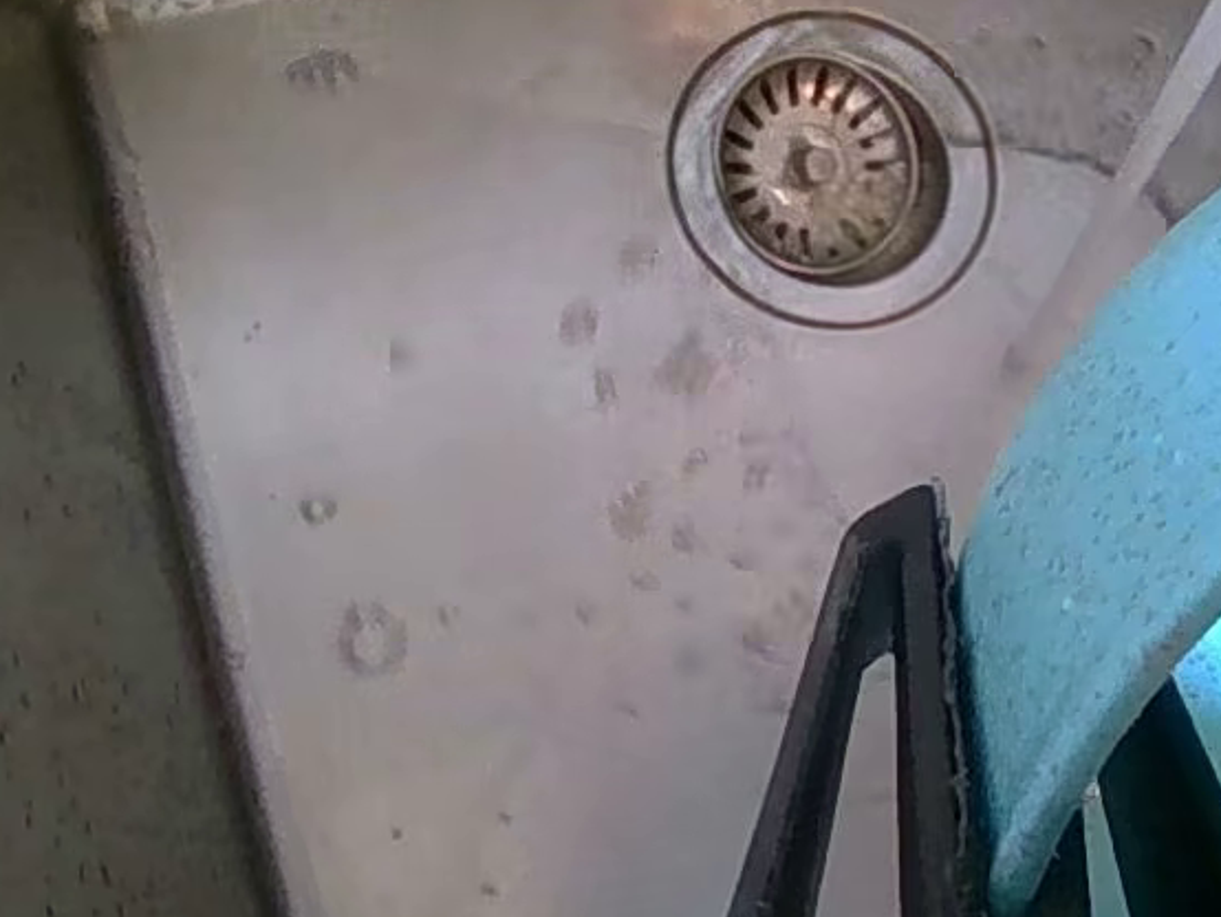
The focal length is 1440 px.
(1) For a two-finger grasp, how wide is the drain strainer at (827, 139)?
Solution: Side to side, the width of the drain strainer at (827, 139) is about 4.6 in.
